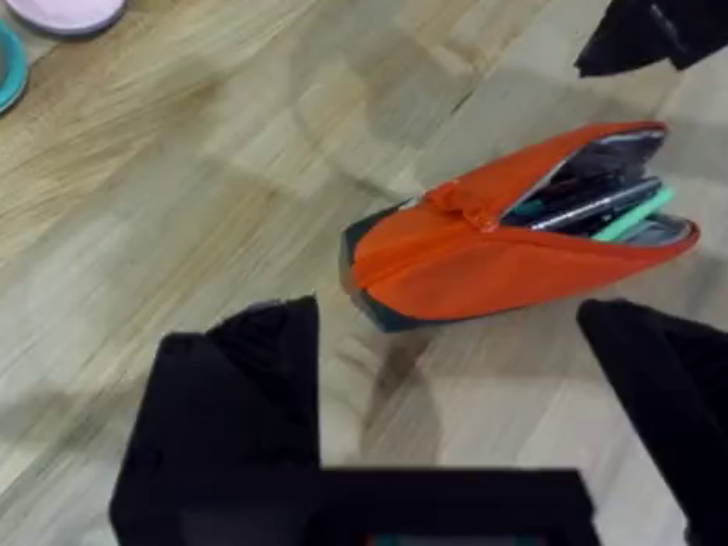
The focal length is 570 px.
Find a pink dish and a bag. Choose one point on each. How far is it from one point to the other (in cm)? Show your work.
Pink dish: pixel (71, 7), depth ≈ 37.9 cm
Bag: pixel (447, 265), depth ≈ 31.8 cm
Offset in the image plane ≈ 29.2 cm
Depth offset = 37.9 − 31.8 = 6.1 cm
Straight-line distance = √(offset in the image plane² + depth offset²) = √(29.2² + 6.1²) = 29.8 cm
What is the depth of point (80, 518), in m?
0.305
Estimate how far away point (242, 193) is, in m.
0.381
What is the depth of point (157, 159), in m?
0.374
